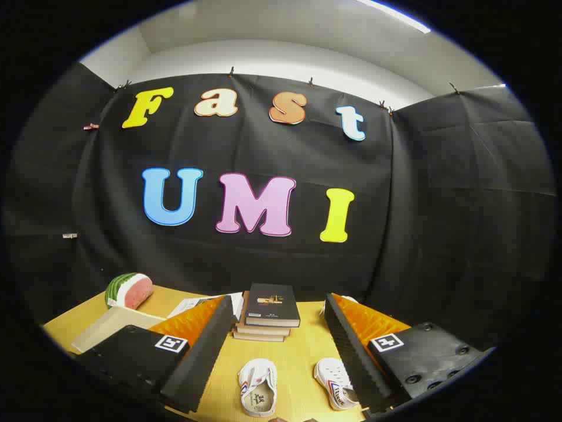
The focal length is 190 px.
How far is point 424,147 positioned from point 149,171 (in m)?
1.537

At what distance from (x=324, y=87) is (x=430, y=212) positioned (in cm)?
107.1

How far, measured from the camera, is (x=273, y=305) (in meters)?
0.534

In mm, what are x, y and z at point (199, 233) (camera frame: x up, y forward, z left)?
(-122, 866, 396)

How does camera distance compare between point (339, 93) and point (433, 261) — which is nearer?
point (433, 261)

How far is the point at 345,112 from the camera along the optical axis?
3.191 feet

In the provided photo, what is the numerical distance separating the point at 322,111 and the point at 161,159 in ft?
3.061

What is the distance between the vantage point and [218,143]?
2.866 ft

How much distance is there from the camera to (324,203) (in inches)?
37.73

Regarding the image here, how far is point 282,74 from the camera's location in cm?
93.7

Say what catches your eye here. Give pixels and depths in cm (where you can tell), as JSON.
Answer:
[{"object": "flat beige board", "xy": [111, 328]}, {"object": "watermelon slice", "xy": [129, 290], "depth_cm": 47.3}, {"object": "wooden table", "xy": [301, 351], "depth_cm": 41.0}]

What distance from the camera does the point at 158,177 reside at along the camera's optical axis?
829 mm

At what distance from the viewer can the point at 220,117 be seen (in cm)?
87.2

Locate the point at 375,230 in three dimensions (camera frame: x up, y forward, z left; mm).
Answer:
(-126, 1015, -548)

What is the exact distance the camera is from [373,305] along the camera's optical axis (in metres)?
0.986

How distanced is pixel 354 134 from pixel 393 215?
585 mm

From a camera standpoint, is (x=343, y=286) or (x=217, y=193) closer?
(x=217, y=193)

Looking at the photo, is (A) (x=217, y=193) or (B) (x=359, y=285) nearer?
(A) (x=217, y=193)
